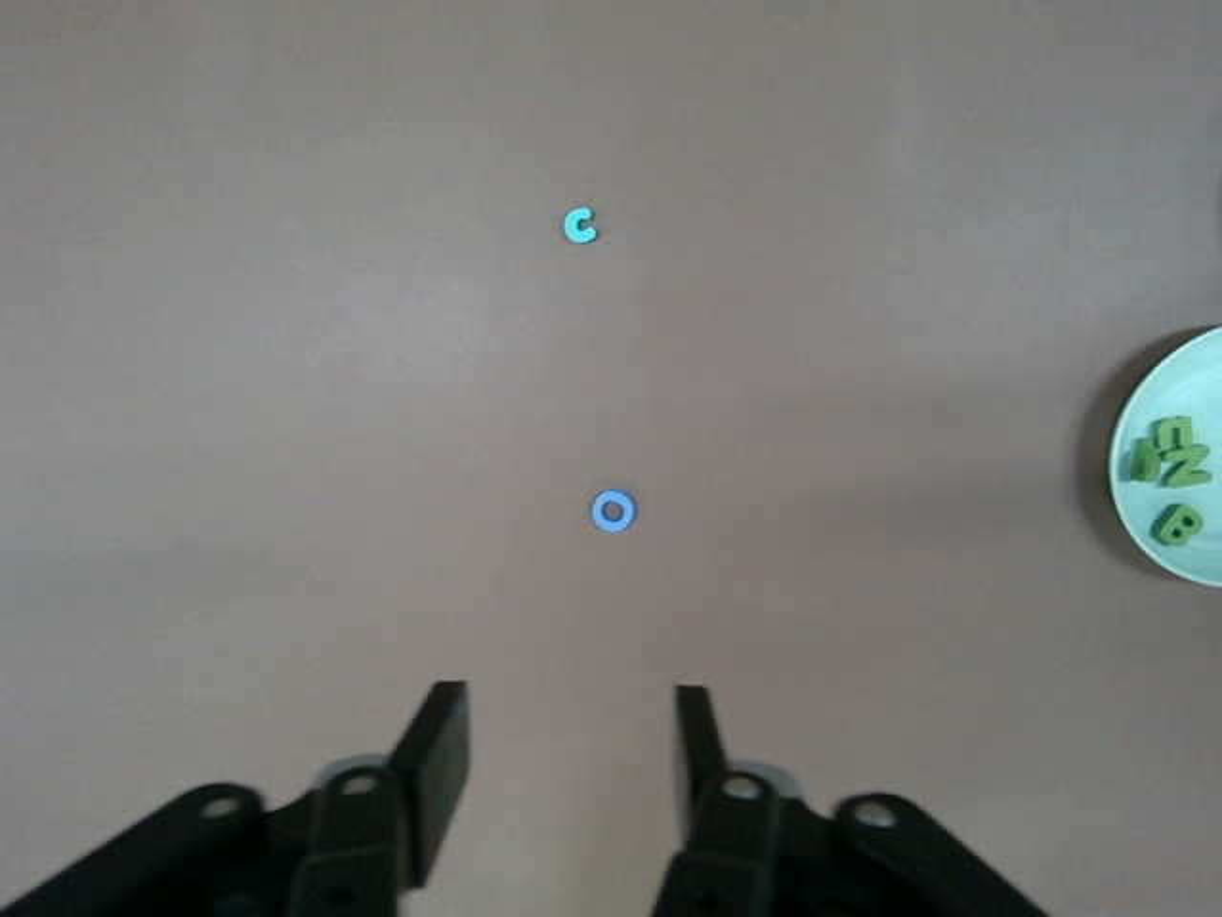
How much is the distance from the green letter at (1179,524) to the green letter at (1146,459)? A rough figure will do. 6 cm
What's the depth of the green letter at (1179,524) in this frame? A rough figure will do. 55 cm
